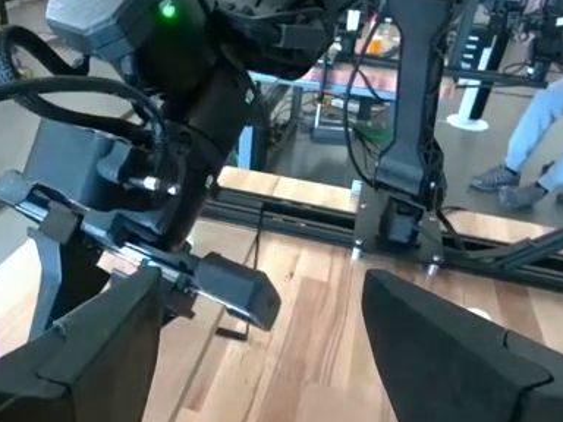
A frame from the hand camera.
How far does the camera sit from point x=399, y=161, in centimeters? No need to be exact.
64

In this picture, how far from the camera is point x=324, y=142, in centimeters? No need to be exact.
286

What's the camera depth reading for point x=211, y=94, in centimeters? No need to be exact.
26

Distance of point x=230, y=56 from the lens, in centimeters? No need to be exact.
26

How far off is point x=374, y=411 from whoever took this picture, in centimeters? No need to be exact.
48

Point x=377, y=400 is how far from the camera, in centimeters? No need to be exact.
50

